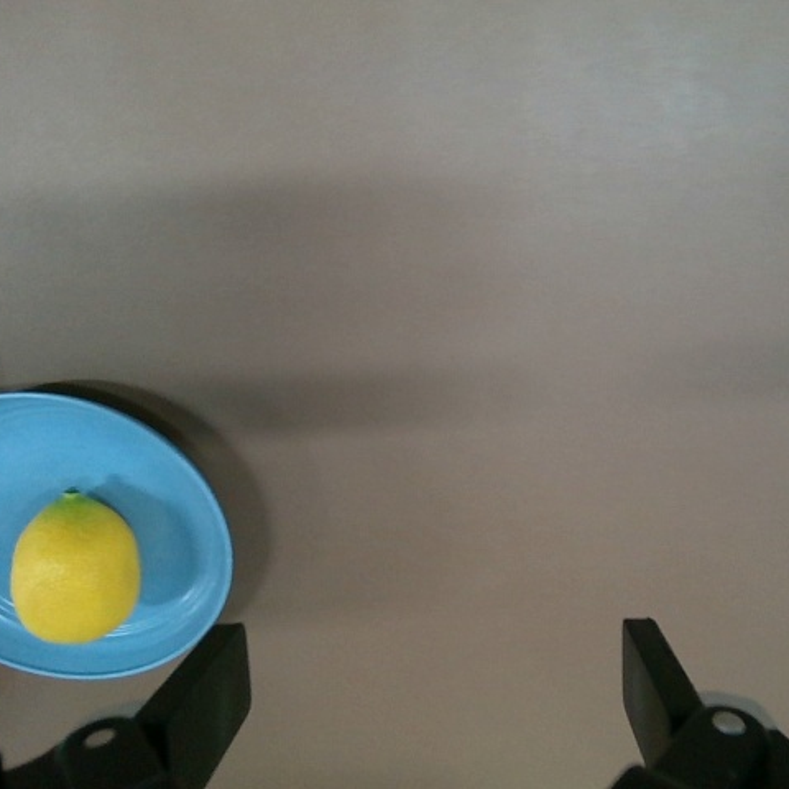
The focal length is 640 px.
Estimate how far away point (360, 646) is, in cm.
44.6
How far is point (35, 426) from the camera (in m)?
0.362
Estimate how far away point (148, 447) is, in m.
0.366
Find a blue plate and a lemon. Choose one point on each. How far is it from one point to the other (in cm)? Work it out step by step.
Blue plate: pixel (23, 447), depth ≈ 36.8 cm
Lemon: pixel (74, 562), depth ≈ 34.1 cm
Gap in the image plane ≈ 7.6 cm
Depth gap = 36.8 - 34.1 = 2.7 cm
Distance = sqrt(gap in the image plane^2 + depth gap^2) = sqrt(7.6^2 + 2.7^2) = 8.1 cm
